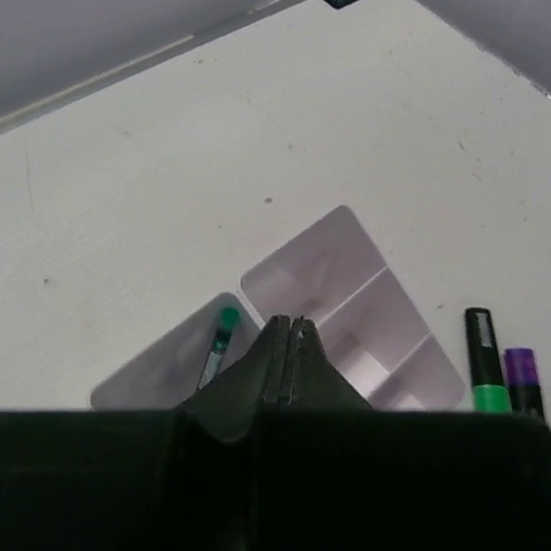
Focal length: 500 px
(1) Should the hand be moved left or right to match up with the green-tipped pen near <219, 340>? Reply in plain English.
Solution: Relative to my fingers, the green-tipped pen near <219, 340> is on my left.
